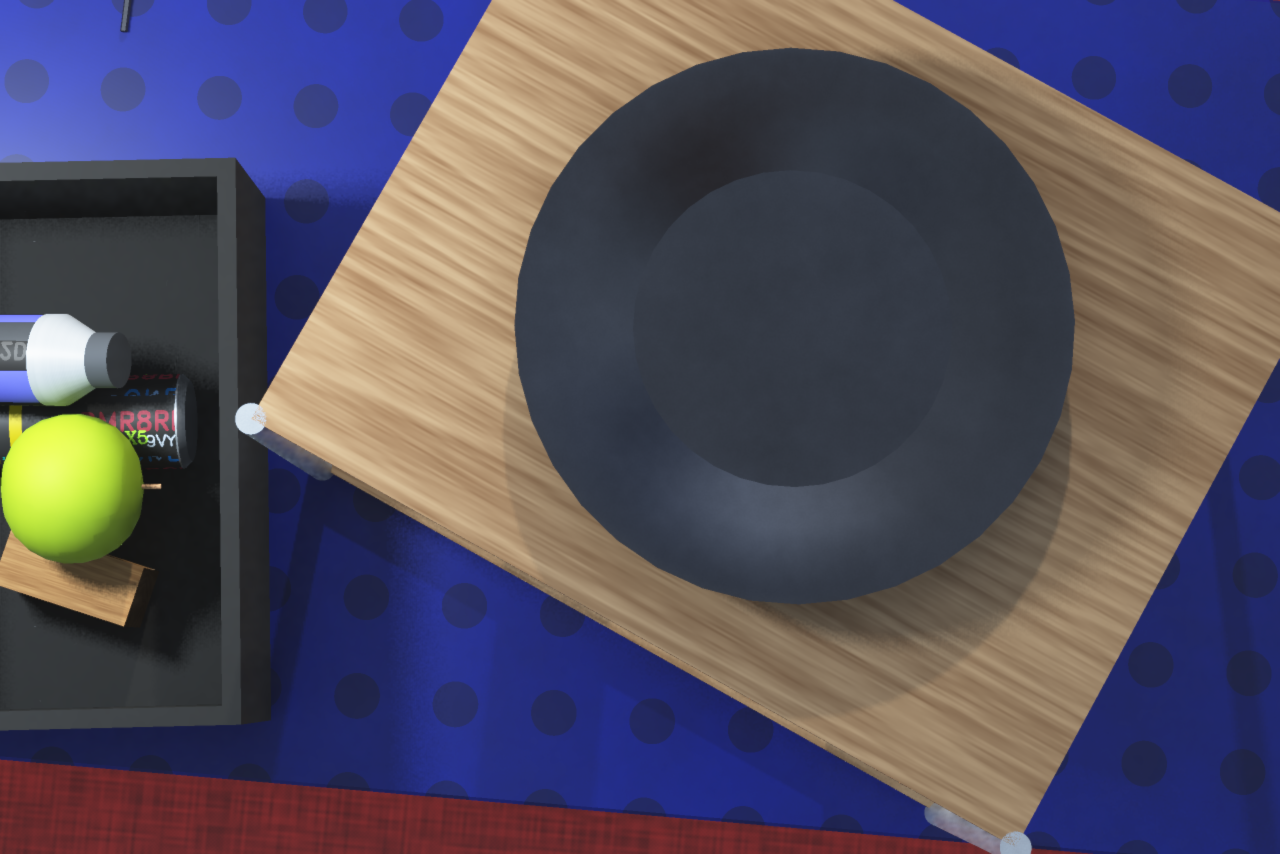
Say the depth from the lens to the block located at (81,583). 1.45 metres.
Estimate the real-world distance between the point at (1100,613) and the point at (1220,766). 0.33 metres.
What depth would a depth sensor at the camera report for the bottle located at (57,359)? 1.41 metres.
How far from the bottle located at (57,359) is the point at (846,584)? 0.47 metres.
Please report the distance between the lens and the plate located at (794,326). 1.22 metres.
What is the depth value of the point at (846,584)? 1.19 metres.
